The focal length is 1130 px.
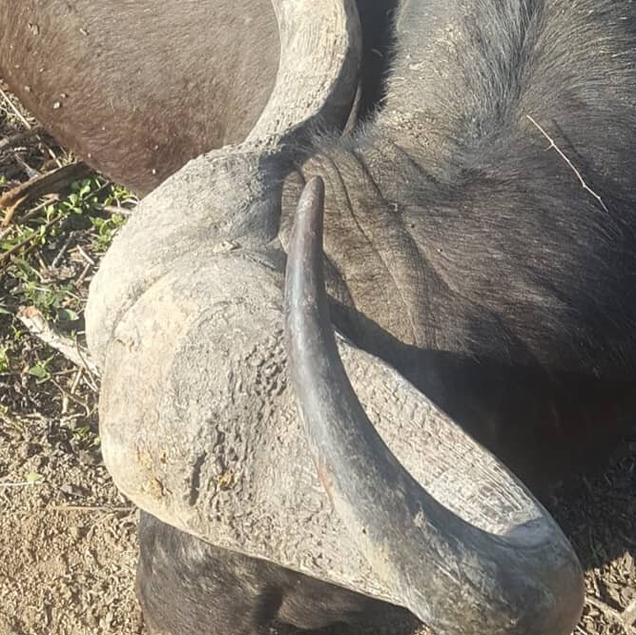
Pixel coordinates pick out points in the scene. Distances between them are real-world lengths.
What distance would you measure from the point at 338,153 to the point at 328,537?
0.97 m

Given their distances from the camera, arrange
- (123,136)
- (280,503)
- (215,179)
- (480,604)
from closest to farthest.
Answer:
(480,604), (280,503), (215,179), (123,136)

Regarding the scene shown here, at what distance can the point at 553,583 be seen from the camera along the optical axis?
1.74 meters

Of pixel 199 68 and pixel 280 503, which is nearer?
pixel 280 503

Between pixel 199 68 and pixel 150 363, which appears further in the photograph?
pixel 199 68

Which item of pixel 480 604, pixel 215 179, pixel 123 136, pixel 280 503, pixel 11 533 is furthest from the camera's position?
pixel 123 136

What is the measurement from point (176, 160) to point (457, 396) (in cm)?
202

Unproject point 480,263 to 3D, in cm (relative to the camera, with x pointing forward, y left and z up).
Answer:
(249, -35, 12)

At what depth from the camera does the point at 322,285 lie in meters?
1.76

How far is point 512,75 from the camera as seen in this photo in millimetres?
2798

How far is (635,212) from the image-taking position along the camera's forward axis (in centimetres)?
272

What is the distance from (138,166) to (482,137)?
187 cm

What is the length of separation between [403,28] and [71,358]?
1695 mm

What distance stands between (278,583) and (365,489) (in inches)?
35.9

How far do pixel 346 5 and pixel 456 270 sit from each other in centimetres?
82

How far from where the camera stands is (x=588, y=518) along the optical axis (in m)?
3.51

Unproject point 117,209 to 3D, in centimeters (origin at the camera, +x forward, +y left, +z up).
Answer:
(444, 79, 43)

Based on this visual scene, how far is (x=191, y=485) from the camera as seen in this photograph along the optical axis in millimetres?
2086

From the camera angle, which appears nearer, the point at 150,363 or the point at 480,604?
the point at 480,604

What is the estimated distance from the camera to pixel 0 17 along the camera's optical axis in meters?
4.60

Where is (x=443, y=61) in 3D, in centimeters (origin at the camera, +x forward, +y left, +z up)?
(284, -32, 64)

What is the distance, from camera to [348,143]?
8.65 feet

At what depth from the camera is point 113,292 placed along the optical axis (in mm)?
2361
